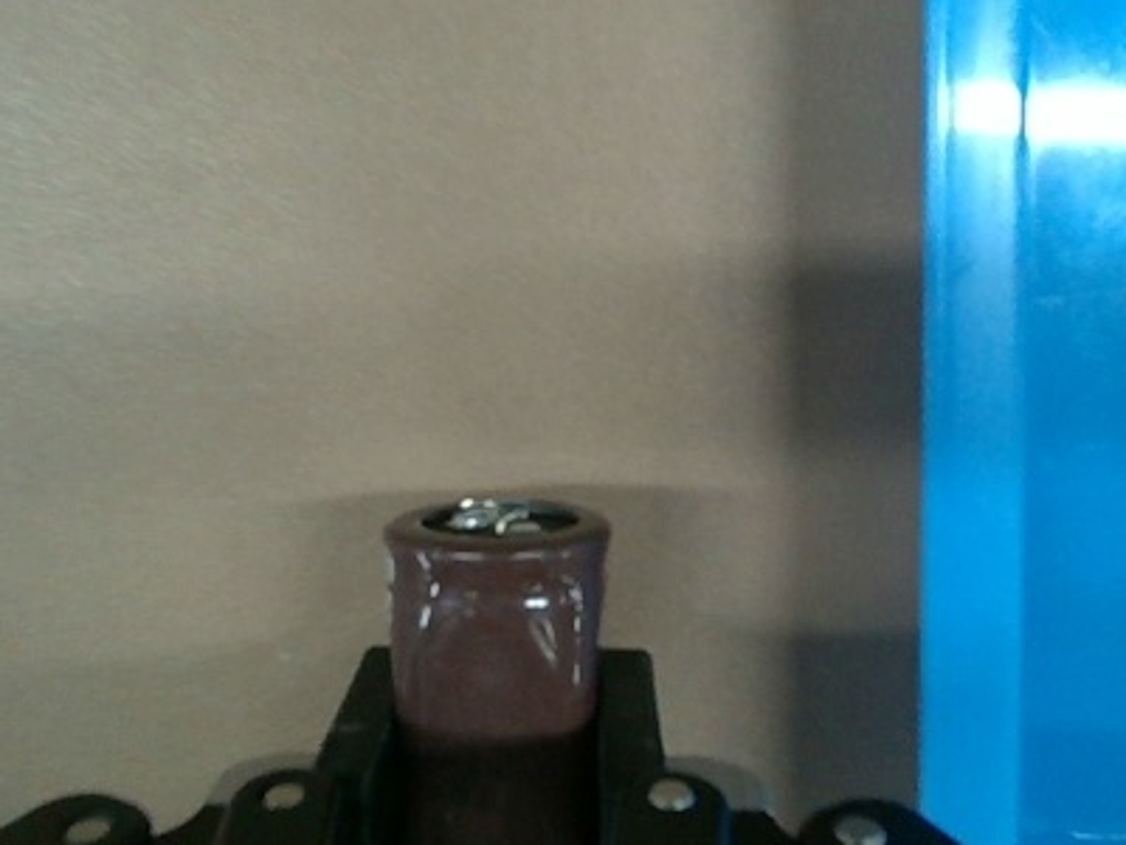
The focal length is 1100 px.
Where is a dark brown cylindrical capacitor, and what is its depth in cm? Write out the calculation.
Location: (496, 578)
Endpoints: (409, 750), (592, 750)
Size in the image = 592 − 409 = 183 px
Physical size ≈ 2.2 cm
Depth = focal length × physical size / size in the image = 1100 × 2.2 / 183 = 13.2 cm
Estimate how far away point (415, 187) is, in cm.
17.2
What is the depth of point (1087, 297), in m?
0.17
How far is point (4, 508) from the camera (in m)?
0.17
